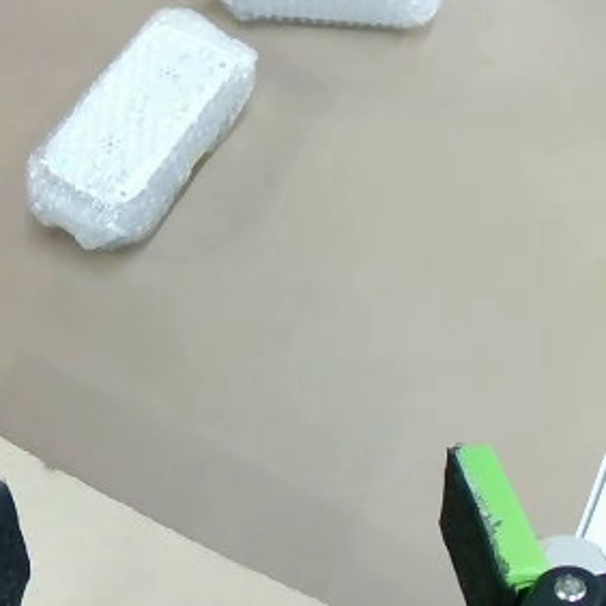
<question>Tell me how wide the whitish bubble-wrapped block near (106, 177) is. [centimetres] Number only.</question>
<answer>8.4</answer>
